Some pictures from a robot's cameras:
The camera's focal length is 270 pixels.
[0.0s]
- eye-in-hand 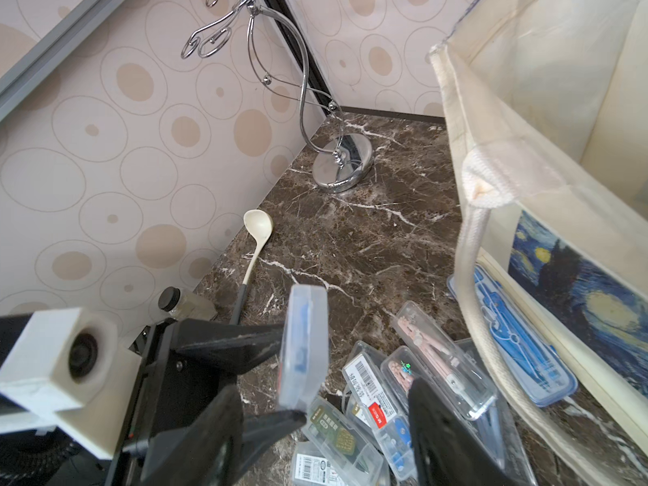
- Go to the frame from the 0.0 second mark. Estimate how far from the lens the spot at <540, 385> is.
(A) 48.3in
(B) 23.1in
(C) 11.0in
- C
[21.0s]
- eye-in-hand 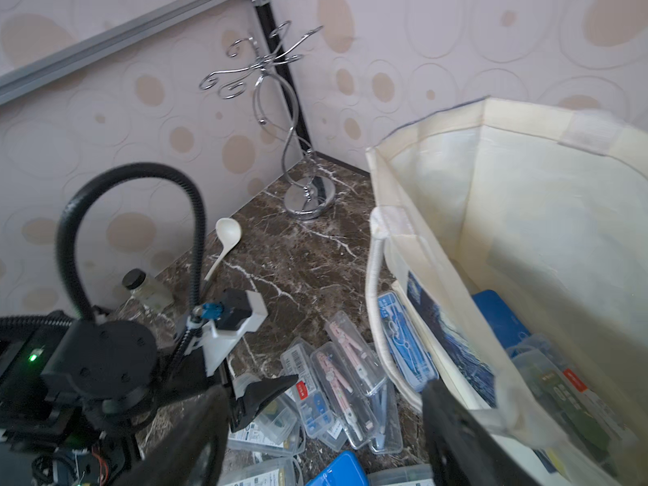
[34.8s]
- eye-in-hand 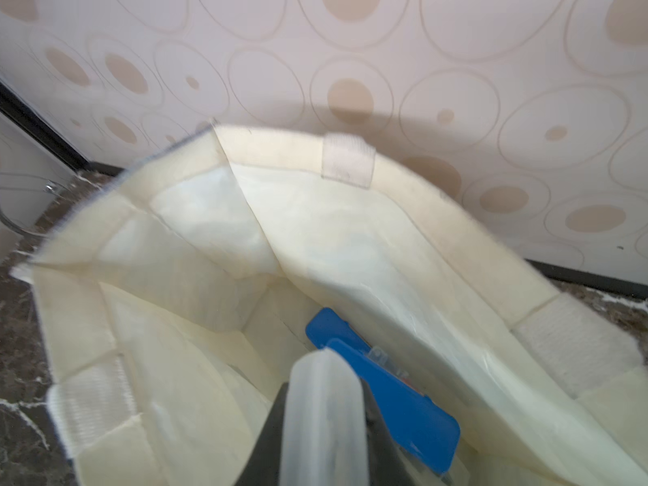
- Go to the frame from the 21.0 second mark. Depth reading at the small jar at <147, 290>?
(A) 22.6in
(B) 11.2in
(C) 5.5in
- A
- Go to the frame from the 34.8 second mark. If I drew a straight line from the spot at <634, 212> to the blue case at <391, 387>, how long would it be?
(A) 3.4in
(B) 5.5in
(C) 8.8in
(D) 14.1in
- D
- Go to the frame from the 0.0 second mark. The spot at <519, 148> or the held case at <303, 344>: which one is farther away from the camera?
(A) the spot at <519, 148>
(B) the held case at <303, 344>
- A
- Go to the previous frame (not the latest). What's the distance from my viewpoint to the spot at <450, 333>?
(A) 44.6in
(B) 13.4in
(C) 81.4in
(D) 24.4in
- B
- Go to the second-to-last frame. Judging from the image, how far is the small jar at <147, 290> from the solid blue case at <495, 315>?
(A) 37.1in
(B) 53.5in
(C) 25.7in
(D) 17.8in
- C
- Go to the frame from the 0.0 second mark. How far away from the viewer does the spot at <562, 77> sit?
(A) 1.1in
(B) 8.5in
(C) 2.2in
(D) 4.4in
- B
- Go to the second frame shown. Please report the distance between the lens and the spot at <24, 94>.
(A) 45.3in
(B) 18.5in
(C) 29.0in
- B
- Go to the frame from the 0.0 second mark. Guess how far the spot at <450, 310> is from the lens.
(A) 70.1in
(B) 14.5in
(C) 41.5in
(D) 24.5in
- B
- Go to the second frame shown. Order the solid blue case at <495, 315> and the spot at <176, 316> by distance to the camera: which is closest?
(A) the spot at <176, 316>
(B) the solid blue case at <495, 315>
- B
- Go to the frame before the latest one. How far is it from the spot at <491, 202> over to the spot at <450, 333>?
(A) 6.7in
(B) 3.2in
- A
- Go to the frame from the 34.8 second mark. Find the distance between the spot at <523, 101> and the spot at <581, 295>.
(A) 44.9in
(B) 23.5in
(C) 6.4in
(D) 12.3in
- D
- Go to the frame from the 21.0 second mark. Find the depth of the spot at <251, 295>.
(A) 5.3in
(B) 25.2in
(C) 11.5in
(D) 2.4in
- C
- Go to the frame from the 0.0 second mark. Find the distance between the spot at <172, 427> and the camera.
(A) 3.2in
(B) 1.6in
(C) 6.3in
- C
